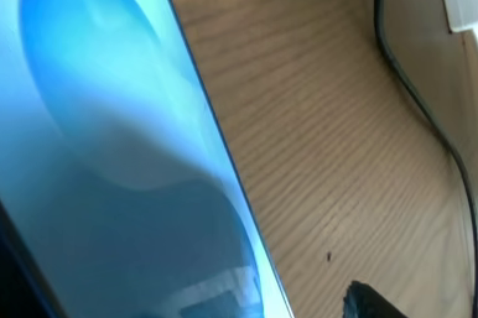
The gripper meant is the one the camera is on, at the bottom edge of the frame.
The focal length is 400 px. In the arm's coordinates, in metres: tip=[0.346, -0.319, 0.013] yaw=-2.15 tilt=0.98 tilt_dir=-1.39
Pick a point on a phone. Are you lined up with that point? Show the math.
Phone: at (37, 32)
Going straight down, the gripper lands at: (236, 303)
Offset right in the image ≈ -0.050 m
Offset up in the image ≈ 0.050 m
Image right, in the arm's axes = (cos(yaw), sin(yaw)) = (cos(-2.15), sin(-2.15)) = (-0.547, -0.837)
Image up, in the arm's axes = (-sin(yaw), cos(yaw)) = (0.837, -0.547)
Move = offset right × image right + offset up × image up = -0.050 × (-0.547, -0.837) + 0.050 × (0.837, -0.547) = (0.069, 0.014) m
New position = tip + move = (0.346, -0.319) + (0.069, 0.014) = (0.415, -0.305) m
Length of the move = √(0.069² + 0.014²) = 0.070 m
Lined up (within 0.02 m)? 0.070 ≥ 0.02, so no
